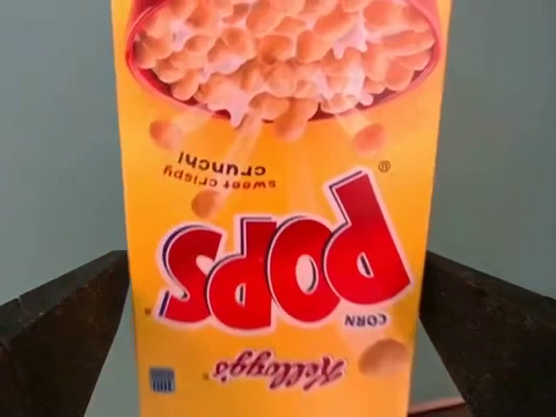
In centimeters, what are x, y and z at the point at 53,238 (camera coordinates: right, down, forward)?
(-10.1, 1.3, 15.9)

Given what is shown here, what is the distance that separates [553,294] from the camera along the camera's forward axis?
18.2 centimetres

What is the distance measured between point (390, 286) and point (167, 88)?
0.072 m

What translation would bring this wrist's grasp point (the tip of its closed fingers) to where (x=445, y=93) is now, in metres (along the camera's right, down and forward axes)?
(0.065, -0.063, 0.042)

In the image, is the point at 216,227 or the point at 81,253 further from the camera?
the point at 81,253

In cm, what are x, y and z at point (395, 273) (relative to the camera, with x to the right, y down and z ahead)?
(2.9, 1.6, 9.5)

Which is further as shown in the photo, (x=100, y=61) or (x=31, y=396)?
(x=100, y=61)

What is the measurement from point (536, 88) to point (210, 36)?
0.135 metres

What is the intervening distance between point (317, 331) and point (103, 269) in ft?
0.183

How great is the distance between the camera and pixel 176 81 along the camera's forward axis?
8.3 centimetres

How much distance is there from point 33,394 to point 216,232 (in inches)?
1.90

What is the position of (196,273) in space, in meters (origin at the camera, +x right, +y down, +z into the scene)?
(-0.020, 0.016, 0.092)

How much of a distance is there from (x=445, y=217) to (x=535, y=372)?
0.103 metres

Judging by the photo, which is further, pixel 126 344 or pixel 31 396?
pixel 126 344

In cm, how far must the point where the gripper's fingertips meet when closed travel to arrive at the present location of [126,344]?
10.8

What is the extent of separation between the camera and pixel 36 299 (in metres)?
0.070

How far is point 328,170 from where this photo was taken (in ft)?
0.291

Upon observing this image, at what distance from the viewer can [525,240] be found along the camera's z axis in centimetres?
17.3

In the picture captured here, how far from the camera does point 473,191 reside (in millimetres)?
165

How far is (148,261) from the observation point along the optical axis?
0.091m

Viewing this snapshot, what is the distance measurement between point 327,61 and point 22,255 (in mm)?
159

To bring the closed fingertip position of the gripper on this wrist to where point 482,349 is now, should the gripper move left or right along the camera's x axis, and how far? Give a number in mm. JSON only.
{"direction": "right", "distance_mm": 43}

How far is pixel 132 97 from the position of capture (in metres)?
0.083

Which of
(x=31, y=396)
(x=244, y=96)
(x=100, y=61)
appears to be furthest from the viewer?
(x=100, y=61)

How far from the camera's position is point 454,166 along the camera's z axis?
0.528 ft

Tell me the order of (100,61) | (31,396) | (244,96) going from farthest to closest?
(100,61) > (244,96) > (31,396)

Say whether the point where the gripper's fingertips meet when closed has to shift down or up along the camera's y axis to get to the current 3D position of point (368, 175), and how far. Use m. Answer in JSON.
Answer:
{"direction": "up", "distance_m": 0.026}
